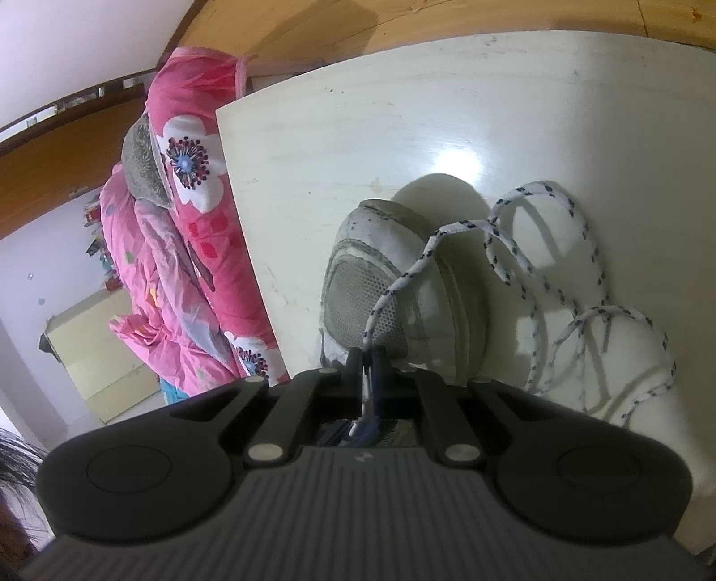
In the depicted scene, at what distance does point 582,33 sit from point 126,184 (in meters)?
1.498

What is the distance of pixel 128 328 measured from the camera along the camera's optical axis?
44.56 inches

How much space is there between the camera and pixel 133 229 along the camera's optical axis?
1.036m

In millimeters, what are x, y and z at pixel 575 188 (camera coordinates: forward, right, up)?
(116, 89, 37)

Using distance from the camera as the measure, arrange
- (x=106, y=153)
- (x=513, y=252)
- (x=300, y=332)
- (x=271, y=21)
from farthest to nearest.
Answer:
1. (x=106, y=153)
2. (x=271, y=21)
3. (x=300, y=332)
4. (x=513, y=252)

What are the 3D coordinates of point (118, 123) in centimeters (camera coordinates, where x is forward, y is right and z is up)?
(215.1, -219.3, 138.5)

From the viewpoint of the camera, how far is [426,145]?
16.0cm

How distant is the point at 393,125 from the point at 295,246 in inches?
6.44

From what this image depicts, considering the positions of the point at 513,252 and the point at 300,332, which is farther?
the point at 300,332

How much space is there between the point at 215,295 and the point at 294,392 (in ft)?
2.897

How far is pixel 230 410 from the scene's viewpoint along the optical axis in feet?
0.219

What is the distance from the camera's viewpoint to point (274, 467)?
0.174 ft

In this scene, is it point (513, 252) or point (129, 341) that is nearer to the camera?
point (513, 252)

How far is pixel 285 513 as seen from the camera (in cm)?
4.1

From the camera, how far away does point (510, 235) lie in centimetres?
14.8

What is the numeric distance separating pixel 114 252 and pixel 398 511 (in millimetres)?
1426

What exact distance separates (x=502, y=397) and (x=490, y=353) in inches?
4.78

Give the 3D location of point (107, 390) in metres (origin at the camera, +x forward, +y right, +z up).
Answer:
(2.379, -2.469, -1.093)

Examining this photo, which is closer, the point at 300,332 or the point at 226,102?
the point at 300,332

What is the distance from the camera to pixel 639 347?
0.117 meters

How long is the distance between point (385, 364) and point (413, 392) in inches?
0.80

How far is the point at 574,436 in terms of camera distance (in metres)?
0.055

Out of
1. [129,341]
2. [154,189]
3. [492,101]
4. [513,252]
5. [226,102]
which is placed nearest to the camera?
[492,101]
